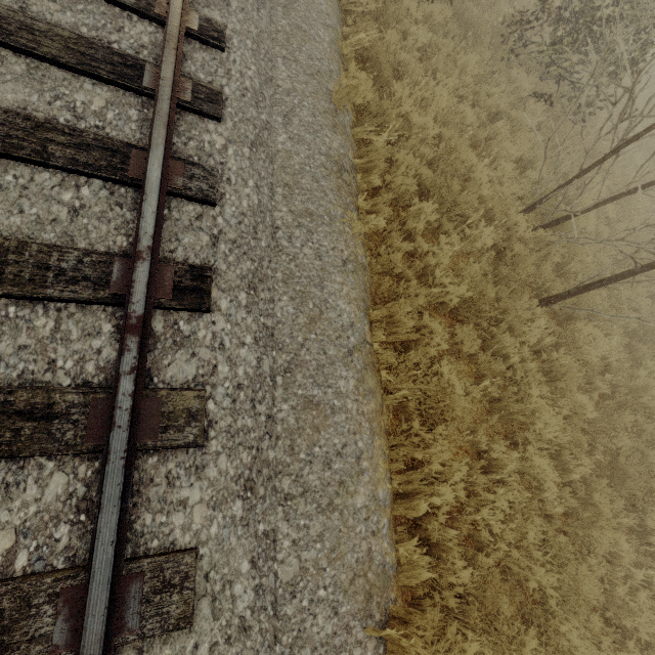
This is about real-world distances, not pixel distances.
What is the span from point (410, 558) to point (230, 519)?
1.87 metres

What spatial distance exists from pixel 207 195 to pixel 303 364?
1.69m

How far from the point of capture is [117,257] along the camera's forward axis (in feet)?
7.70

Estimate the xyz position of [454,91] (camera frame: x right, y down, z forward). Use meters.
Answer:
(2.65, -4.91, 6.82)

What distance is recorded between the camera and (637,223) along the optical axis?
8.08m

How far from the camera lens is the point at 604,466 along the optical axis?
496cm

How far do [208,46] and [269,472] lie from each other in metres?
4.24

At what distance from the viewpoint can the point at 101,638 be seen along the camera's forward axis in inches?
63.6

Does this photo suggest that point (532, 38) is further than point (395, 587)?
Yes

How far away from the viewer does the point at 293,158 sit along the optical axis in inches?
145

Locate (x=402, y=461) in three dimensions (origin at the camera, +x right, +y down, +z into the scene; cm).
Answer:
(84, 150, 367)

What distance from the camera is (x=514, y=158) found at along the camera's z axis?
22.0ft

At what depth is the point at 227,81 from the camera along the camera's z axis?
3.39m

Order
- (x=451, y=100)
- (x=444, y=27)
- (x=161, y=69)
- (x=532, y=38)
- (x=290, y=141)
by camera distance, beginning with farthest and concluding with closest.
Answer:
(x=532, y=38) > (x=444, y=27) > (x=451, y=100) > (x=290, y=141) > (x=161, y=69)

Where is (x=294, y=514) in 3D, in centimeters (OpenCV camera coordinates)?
(-26, 144, 253)

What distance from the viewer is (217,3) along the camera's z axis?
12.1ft

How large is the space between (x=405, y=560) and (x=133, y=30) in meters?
5.58

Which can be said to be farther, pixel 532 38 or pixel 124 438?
pixel 532 38

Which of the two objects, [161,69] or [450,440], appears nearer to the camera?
[161,69]

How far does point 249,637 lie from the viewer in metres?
2.10

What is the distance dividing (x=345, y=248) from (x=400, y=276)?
1.19 meters

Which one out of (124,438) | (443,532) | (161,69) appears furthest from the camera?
(443,532)

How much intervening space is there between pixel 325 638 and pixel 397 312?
2.86 meters
